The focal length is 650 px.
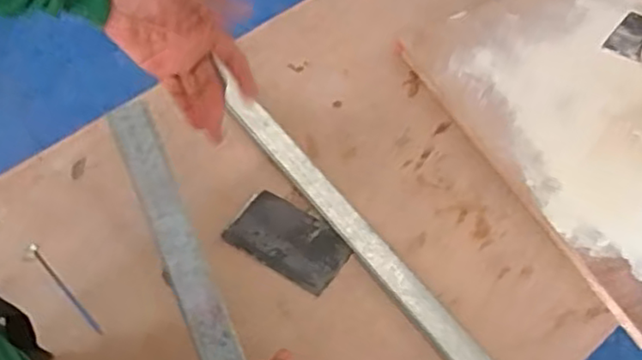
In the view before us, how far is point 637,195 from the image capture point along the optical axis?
2.404ft

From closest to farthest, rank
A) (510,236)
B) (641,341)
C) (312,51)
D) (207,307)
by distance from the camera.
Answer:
1. (207,307)
2. (641,341)
3. (510,236)
4. (312,51)

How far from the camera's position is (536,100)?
2.672 ft

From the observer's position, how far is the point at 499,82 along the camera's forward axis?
835 millimetres

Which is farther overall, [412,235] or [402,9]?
[402,9]

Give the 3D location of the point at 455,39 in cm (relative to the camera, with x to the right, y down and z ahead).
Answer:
(18.1, -18.5, 88.3)

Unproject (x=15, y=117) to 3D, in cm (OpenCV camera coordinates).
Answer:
(-75.7, -15.0, 168.2)

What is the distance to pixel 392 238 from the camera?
28.80 inches

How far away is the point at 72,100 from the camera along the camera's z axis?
1.753m

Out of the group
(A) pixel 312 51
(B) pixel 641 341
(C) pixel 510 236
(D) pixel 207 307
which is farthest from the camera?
(A) pixel 312 51

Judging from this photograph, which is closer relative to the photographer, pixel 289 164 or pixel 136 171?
pixel 136 171

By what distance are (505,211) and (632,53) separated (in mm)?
308

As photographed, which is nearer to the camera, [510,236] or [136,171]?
[136,171]

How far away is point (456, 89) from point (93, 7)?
447 millimetres

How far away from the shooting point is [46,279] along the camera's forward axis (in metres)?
0.703

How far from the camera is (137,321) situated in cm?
68.2

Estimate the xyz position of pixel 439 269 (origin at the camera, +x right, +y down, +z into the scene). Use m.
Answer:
(0.133, 0.100, 0.708)

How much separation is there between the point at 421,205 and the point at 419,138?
10.1 cm

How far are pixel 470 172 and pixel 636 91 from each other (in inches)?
9.54

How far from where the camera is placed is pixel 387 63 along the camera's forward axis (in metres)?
0.878

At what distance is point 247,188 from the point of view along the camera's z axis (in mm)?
770

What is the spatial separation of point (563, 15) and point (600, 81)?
0.412 ft

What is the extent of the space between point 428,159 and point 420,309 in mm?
205
